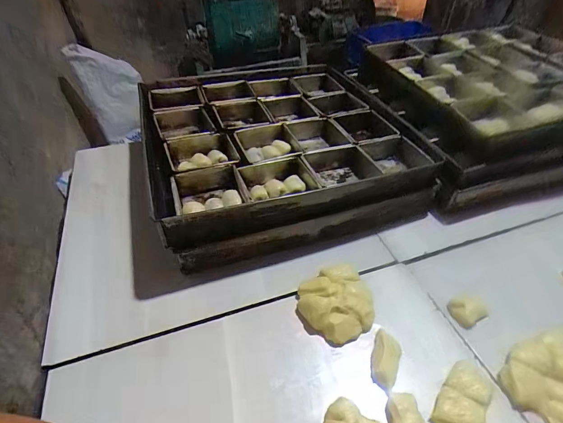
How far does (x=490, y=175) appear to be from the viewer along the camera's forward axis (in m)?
0.569

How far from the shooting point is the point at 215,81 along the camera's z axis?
0.800 m

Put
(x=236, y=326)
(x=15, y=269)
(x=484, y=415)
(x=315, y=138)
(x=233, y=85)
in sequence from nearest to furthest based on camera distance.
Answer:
1. (x=484, y=415)
2. (x=236, y=326)
3. (x=315, y=138)
4. (x=233, y=85)
5. (x=15, y=269)

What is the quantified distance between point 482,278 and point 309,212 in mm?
334

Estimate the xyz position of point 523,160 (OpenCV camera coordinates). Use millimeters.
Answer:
(408, -85, 568)

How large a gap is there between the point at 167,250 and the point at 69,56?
175.8cm

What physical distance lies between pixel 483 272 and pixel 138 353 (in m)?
0.552

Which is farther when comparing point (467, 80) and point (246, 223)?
point (467, 80)

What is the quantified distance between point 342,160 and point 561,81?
19.51 inches

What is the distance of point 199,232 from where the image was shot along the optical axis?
45.2 cm

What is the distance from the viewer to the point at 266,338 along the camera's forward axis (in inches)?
17.21

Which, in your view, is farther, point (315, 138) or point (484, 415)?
point (315, 138)

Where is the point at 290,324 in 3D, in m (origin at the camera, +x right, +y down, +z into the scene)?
(0.012, 0.151, 0.453)

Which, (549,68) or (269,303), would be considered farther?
(549,68)

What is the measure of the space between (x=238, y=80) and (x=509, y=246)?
66.1 cm

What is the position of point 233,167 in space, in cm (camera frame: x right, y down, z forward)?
(-7.3, -6.8, 52.0)

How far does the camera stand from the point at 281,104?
76.1 centimetres

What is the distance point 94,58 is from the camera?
170.0cm

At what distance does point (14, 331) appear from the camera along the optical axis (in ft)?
3.256

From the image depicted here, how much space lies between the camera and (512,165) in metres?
0.569

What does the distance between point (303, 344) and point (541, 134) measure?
1.656ft

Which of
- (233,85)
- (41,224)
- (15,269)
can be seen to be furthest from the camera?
(41,224)

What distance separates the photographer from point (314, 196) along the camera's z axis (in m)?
0.485
